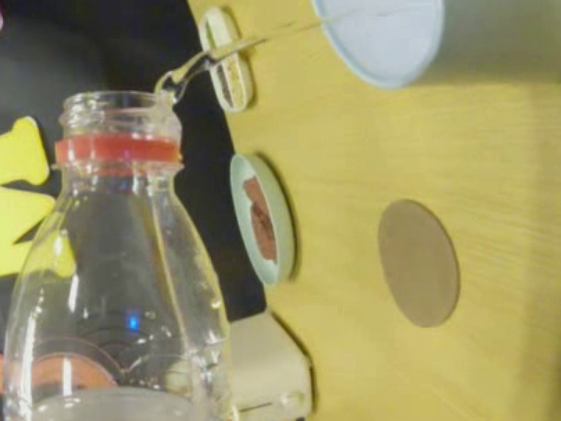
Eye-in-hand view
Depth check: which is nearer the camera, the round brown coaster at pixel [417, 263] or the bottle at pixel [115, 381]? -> I'd say the bottle.
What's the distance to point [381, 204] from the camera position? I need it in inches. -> It's about 13.3 inches away.
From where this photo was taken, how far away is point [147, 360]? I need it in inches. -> The depth is 3.6 inches.
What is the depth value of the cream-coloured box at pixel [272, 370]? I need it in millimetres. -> I'd say 569 millimetres.
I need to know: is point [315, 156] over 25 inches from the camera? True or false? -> False
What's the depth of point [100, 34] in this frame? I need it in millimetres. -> I'd say 774 millimetres.
